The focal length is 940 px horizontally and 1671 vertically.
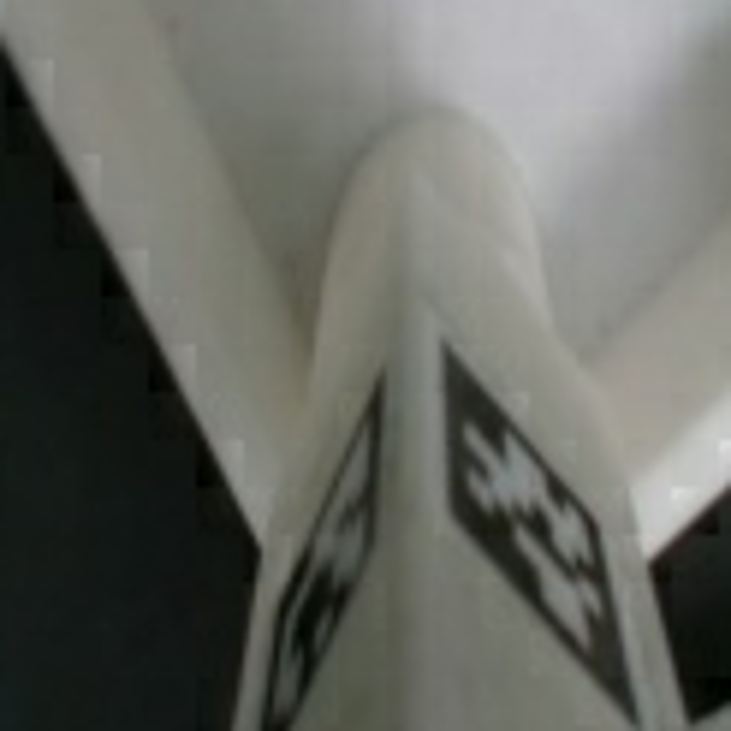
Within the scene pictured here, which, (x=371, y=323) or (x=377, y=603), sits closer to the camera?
(x=377, y=603)

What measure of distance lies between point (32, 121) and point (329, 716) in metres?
0.096

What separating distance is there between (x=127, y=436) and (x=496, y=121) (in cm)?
6.7

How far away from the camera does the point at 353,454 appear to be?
3.55 inches

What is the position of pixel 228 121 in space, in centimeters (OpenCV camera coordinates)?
(-2.0, -2.1, 14.1)

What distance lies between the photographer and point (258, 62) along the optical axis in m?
0.139

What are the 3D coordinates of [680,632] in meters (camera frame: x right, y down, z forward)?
(0.055, 0.026, 0.162)

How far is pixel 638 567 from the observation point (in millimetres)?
97

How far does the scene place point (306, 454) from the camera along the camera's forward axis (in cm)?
10.9

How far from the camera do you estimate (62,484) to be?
160 millimetres

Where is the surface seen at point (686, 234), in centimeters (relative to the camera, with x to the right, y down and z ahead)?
(4.9, -1.1, 14.3)

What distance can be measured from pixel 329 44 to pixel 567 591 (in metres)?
0.072

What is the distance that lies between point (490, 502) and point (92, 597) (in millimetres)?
104

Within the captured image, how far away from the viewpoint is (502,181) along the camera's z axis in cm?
13.5

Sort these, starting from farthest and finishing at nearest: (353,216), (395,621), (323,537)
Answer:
(353,216) → (323,537) → (395,621)

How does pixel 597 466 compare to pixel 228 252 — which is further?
pixel 228 252

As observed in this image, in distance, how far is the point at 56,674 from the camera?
0.554ft

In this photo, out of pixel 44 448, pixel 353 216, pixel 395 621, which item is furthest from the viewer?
pixel 44 448

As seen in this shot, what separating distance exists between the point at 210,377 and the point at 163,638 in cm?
5.3

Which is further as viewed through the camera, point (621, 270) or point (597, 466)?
point (621, 270)

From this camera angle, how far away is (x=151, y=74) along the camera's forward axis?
5.26 inches

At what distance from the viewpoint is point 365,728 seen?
0.202 ft
